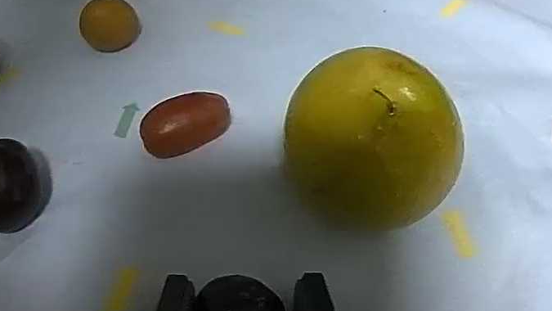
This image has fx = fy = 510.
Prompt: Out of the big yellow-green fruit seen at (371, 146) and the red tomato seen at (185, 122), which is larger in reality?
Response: big yellow-green fruit

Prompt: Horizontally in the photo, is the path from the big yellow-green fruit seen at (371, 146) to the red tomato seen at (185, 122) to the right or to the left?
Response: left

